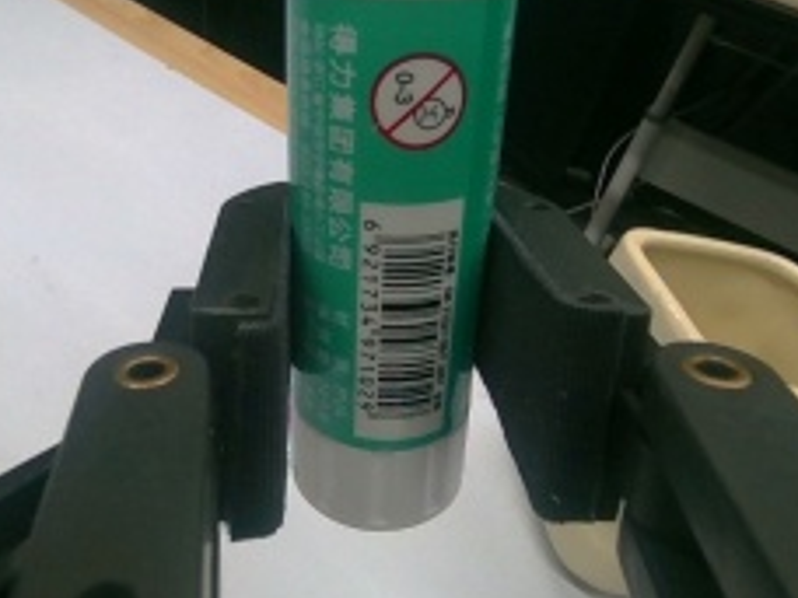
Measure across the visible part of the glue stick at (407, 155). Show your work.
True size ≈ 2.3 cm
Edge pixels: (288, 155), (498, 155)
Size in pixels = 498 − 288 = 210 px
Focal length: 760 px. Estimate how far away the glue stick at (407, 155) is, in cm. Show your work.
Depth = focal length × true size ÷ size in pixels = 760 × 2.3 ÷ 210 = 8.3 cm
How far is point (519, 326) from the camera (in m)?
0.08
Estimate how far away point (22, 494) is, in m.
0.06
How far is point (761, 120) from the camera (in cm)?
181.3
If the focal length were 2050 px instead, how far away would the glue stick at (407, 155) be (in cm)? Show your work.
Depth = focal length × true size ÷ size in pixels = 2050 × 2.3 ÷ 210 = 22.5 cm
